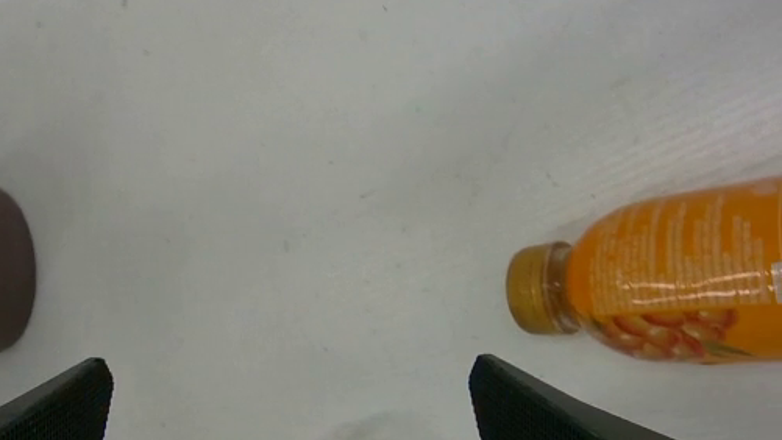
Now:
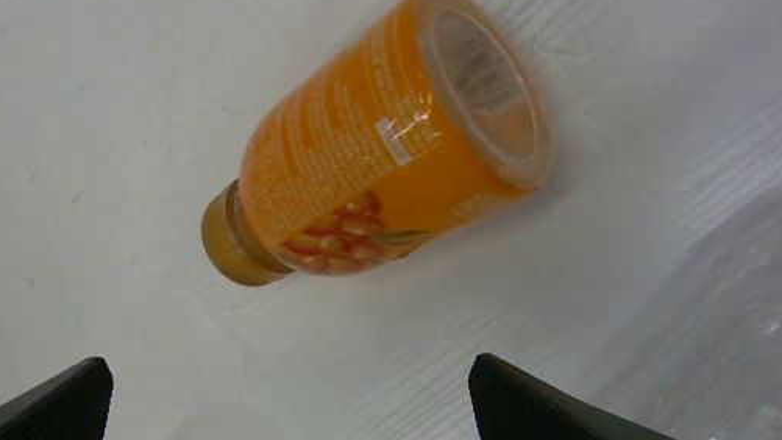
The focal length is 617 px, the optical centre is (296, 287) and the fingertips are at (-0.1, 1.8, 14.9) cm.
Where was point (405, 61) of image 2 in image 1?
out of view
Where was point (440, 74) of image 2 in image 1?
out of view
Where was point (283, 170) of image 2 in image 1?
[648, 263]
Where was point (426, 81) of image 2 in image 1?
out of view
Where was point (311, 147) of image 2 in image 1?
[689, 256]
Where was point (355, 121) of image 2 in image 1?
[750, 254]
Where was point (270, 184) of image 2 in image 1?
[628, 269]
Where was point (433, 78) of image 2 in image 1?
out of view
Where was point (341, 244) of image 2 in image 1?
[668, 337]
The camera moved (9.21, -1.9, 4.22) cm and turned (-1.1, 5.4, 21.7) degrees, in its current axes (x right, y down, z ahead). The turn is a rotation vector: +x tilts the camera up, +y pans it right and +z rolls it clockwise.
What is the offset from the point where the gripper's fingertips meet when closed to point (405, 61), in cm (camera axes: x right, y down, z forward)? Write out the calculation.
Same point in image 1: out of view, so can't triangulate
Estimated depth ≈ 14.6 cm
Right of the camera = (x - centre x) · depth / focal length = (405 - 296) · 14.6 / 617 = 2.6 cm
Down from the camera = (y - centre y) · depth / focal length = (61 - 287) · 14.6 / 617 = -5.3 cm
Offset = (right, down, depth) - fingertips = (2.6, -5.3, 14.6) - (-0.1, 1.8, 14.9) = (2.7, -7.1, -0.3) cm
Between the fingers? no
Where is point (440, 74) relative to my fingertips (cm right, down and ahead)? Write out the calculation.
Same point in image 1: out of view, so can't triangulate
Estimated depth ≈ 14.5 cm
Right of the camera = (x - centre x) · depth / focal length = (440 - 296) · 14.5 / 617 = 3.4 cm
Down from the camera = (y - centre y) · depth / focal length = (74 - 287) · 14.5 / 617 = -5.0 cm
Offset = (right, down, depth) - fingertips = (3.4, -5.0, 14.5) - (-0.1, 1.8, 14.9) = (3.5, -6.8, -0.4) cm
Between the fingers? no
